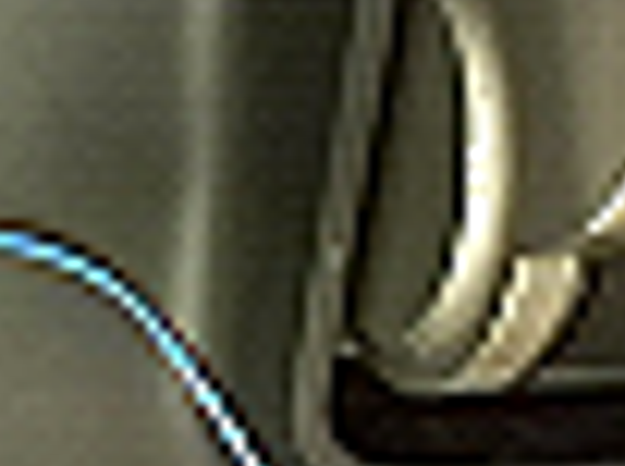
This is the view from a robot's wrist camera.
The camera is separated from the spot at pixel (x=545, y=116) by 24.4 cm.
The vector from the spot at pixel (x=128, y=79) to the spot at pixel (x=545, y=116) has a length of 11.5 cm.
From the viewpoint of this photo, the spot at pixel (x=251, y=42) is 29.9 cm away.
